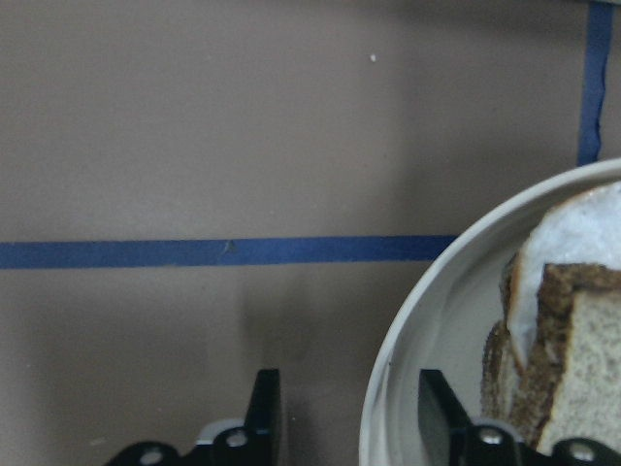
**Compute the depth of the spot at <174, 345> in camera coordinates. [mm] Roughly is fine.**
About 172 millimeters

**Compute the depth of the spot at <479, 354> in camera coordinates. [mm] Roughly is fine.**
About 180 millimeters

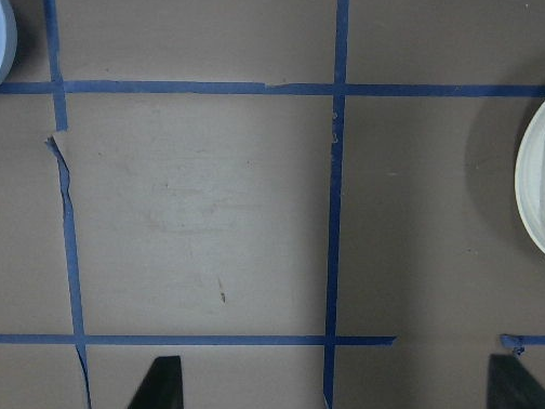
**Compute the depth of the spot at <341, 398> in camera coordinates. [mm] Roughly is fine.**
About 503 millimeters

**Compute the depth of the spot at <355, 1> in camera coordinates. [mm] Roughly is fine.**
About 406 millimeters

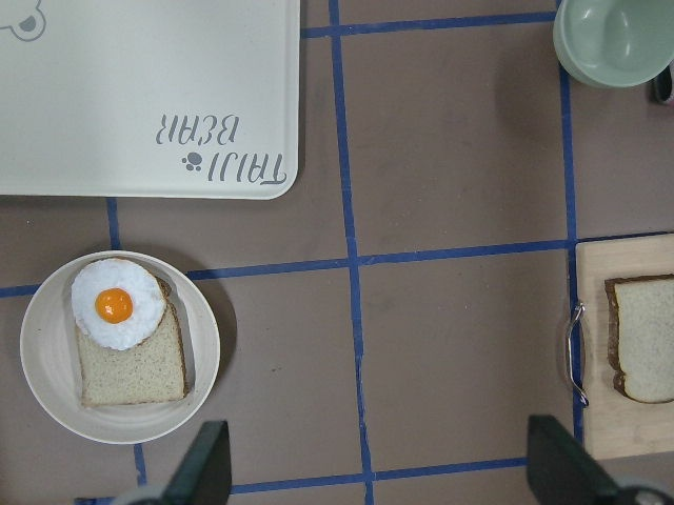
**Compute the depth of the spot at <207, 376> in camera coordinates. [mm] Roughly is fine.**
About 503 millimeters

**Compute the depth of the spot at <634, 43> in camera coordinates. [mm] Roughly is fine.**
About 492 millimeters

